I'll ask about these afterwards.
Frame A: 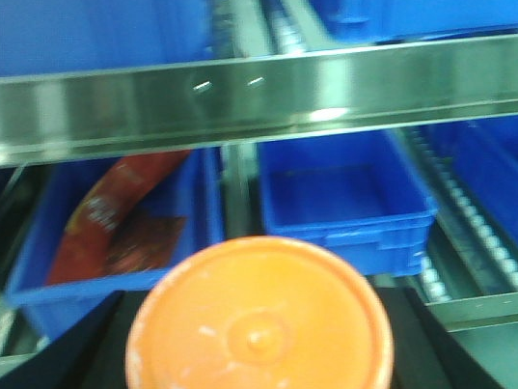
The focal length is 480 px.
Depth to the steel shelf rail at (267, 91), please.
I'd estimate 54.1 cm.
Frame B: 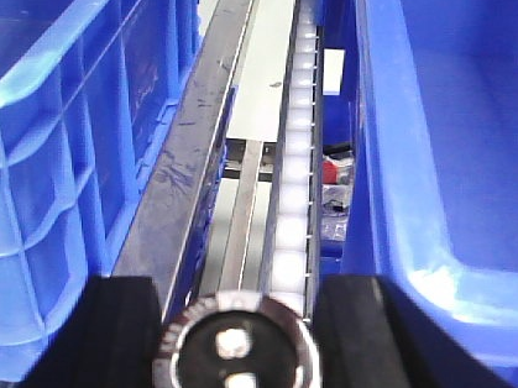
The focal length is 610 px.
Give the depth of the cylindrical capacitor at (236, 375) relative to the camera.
The camera is 9.2 cm from the cylindrical capacitor at (236, 375).
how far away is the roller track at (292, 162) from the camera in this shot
49.7 cm.
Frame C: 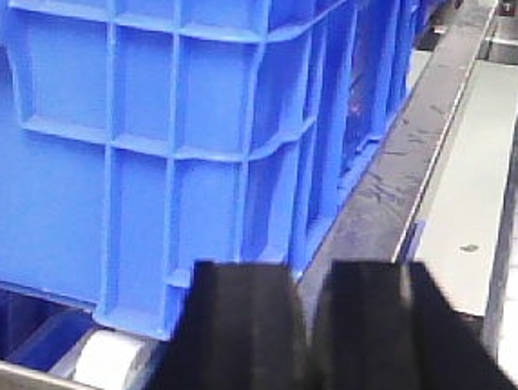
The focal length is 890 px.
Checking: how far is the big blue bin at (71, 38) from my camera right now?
The big blue bin at (71, 38) sits about 34.0 cm away.
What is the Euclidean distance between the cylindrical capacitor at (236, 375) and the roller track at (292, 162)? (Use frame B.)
About 40.9 cm.
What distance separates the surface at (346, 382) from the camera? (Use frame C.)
Its depth is about 9.3 cm.
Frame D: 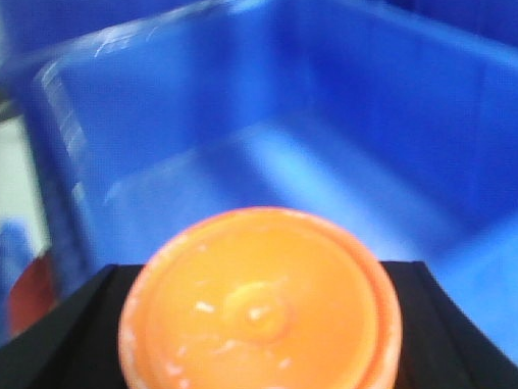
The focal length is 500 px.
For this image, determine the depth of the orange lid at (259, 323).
8.5 cm, roughly.
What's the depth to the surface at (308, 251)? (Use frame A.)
Depth: 10.2 cm.
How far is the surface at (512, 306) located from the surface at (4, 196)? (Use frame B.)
18.6 cm or so.
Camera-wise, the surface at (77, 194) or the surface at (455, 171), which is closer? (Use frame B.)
Pretty sure it's the surface at (77, 194).
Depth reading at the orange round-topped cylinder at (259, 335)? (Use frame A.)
The depth is 8.8 cm.
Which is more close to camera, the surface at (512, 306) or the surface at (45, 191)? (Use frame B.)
The nearer one is the surface at (512, 306).
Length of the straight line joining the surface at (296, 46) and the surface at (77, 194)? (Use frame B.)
The distance is about 42.0 cm.
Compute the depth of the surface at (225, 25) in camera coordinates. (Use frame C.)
Roughly 32.2 cm.
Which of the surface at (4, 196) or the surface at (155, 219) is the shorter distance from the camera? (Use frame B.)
The surface at (4, 196) is closer to the camera.
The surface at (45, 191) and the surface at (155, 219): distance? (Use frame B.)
Just about 12.3 cm.
